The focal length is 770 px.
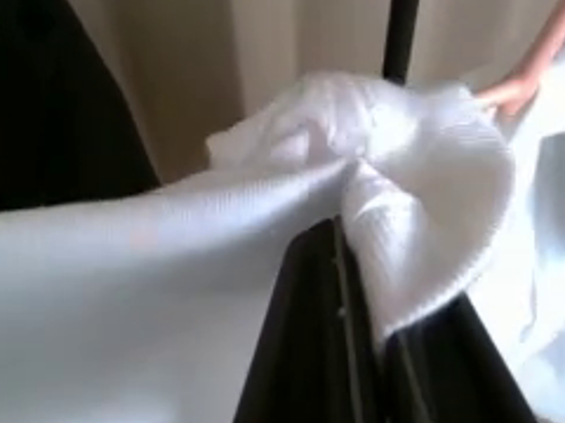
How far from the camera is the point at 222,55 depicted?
0.84m

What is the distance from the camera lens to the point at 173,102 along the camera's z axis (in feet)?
2.90

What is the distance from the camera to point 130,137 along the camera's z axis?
711 mm

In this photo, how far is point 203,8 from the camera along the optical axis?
77.9cm

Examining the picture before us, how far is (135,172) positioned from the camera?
0.72 meters

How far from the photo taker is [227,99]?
91.4 cm

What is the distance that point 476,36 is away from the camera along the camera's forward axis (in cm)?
100.8
